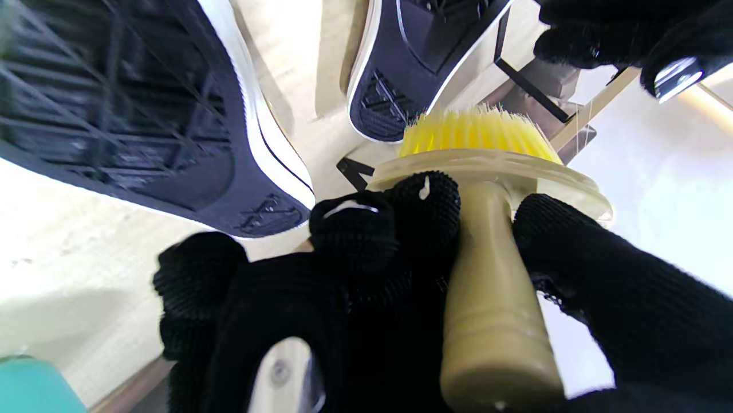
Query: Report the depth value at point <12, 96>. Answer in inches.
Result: 3.1 inches
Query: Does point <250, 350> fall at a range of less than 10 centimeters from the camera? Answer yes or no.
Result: yes
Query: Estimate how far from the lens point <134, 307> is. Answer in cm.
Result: 29.4 centimeters
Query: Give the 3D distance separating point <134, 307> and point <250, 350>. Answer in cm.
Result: 32.8 centimeters
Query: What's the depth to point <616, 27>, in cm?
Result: 15.8 centimeters
